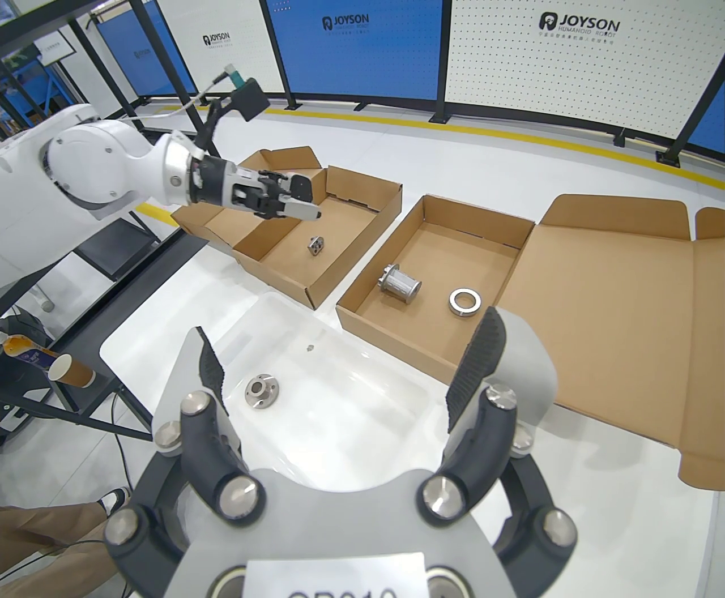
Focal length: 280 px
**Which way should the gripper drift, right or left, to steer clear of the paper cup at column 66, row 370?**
Right.

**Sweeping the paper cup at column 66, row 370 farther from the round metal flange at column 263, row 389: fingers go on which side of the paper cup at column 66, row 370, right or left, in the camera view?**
Right.

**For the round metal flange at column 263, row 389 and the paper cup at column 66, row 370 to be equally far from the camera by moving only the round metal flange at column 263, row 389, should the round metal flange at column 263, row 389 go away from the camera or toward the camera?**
Away from the camera.

